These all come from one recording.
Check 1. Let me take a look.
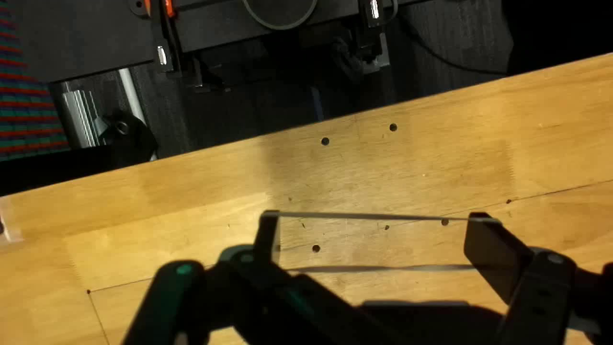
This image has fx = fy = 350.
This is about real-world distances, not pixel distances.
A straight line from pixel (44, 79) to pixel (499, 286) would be 52.0cm long.
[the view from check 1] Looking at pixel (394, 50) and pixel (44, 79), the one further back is pixel (394, 50).
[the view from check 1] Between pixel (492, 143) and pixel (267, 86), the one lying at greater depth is pixel (267, 86).
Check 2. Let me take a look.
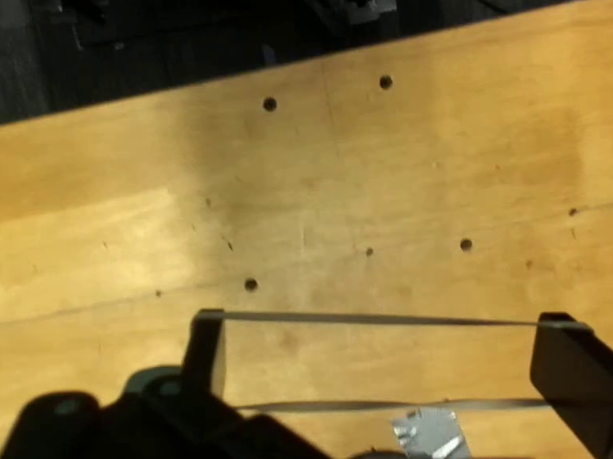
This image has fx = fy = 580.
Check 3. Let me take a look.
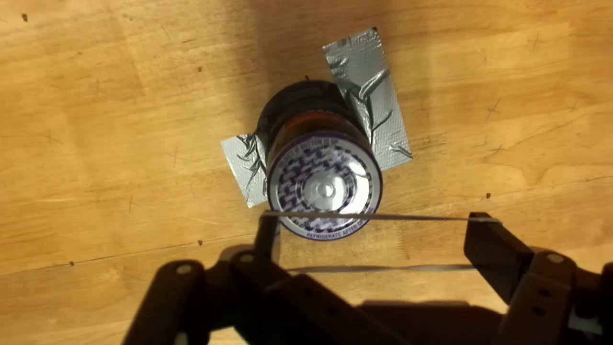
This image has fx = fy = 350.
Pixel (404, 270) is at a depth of 38.3cm.
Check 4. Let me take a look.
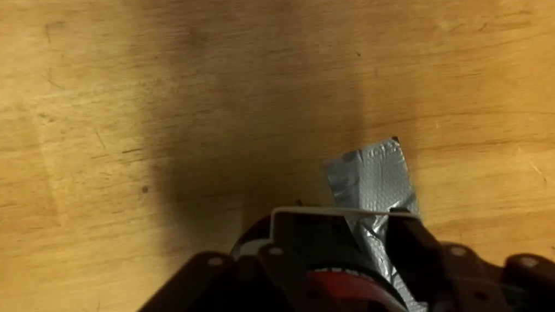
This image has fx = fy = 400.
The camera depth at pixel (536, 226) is 26.5cm.
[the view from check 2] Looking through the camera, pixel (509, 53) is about 41.2cm away.
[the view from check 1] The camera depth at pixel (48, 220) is 45.1cm.
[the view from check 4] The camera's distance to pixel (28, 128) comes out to 23.1cm.
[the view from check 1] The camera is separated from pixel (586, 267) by 43.8cm.
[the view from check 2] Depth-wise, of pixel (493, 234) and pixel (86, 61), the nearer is pixel (493, 234).
